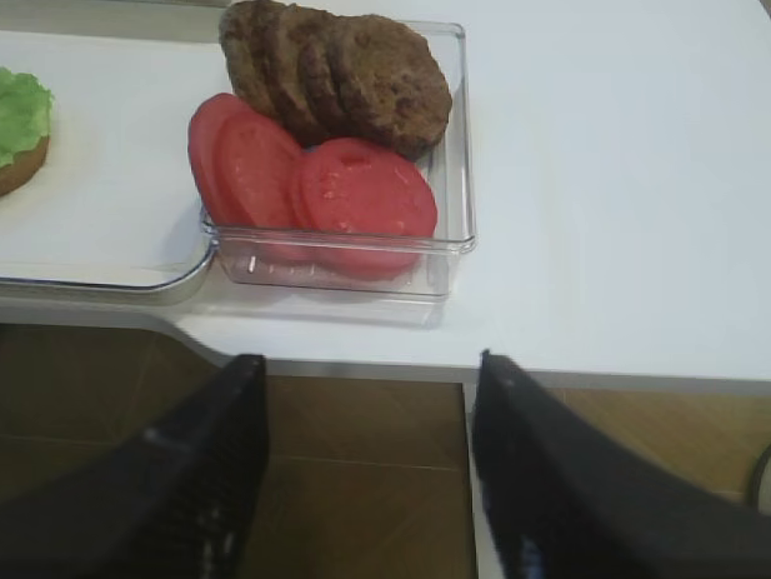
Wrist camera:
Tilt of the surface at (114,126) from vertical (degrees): 90 deg
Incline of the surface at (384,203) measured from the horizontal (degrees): 17 deg
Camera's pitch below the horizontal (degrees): 54 deg
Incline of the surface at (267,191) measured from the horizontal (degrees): 47 deg
